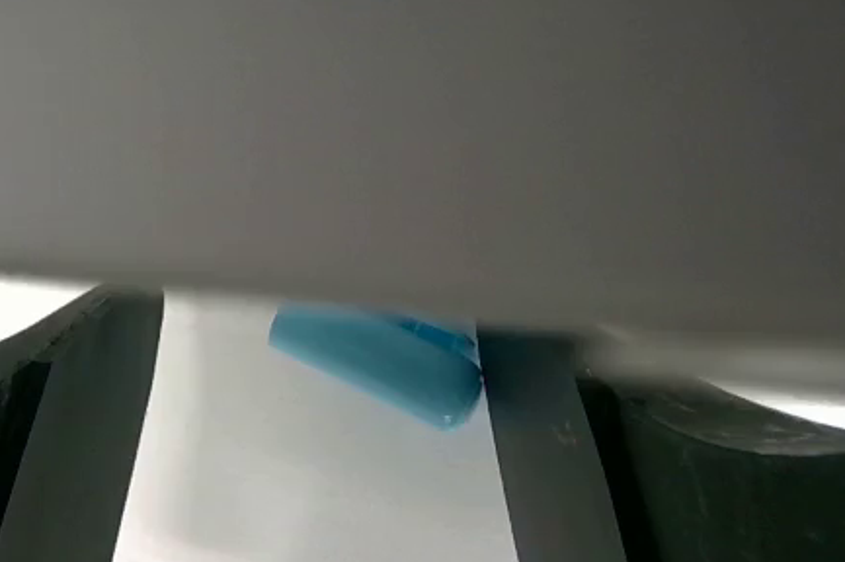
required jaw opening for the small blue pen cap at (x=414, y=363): 0.015 m
